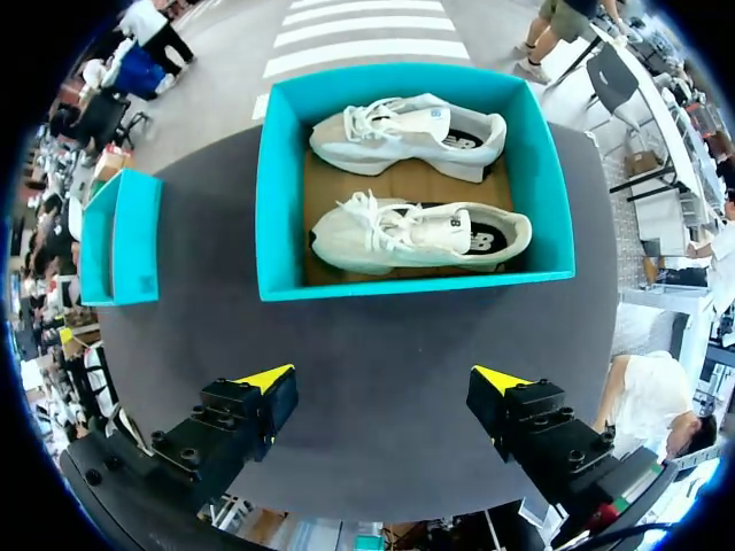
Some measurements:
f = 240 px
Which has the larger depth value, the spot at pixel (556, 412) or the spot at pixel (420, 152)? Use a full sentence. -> Of the two, the spot at pixel (556, 412) and the spot at pixel (420, 152), the farther is the spot at pixel (420, 152).
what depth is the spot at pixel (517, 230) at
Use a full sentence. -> Looking through the camera, the spot at pixel (517, 230) is about 262 mm away.
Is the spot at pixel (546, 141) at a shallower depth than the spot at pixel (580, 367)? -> Yep.
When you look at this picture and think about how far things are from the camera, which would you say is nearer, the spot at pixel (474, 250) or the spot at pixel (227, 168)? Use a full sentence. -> The nearer to the camera, of the spot at pixel (474, 250) and the spot at pixel (227, 168), is the spot at pixel (474, 250).
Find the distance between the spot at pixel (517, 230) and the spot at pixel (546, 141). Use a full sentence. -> Measured point to point, the spot at pixel (517, 230) and the spot at pixel (546, 141) are 140 mm apart.
